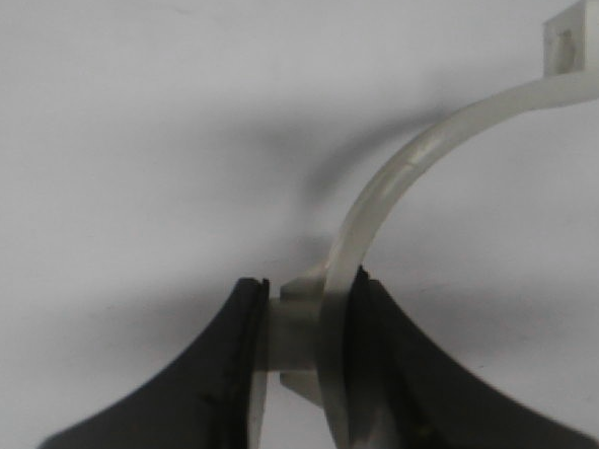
For the spot at (226, 136) and the spot at (571, 444), which is farther from the camera?
Answer: The spot at (226, 136) is the more distant one.
Depth reading at the spot at (48, 292) in millimetres? A rough figure will do.
Answer: Around 182mm.
Where along the depth axis is the spot at (294, 146), counting from the camera in millimetres? A rough figure will do.
Answer: Somewhere near 183mm.
What's the distance to the spot at (109, 188) from the camera position in millimetres? A rough figure will do.
Answer: I'd say 180mm.
What's the distance from my viewpoint to the spot at (271, 393) in millimetres? A rough figure will do.
Answer: 192mm or so.
i need the depth for the spot at (425, 175)
Use millimetres. A rough figure will do.
Answer: It's about 187mm away.
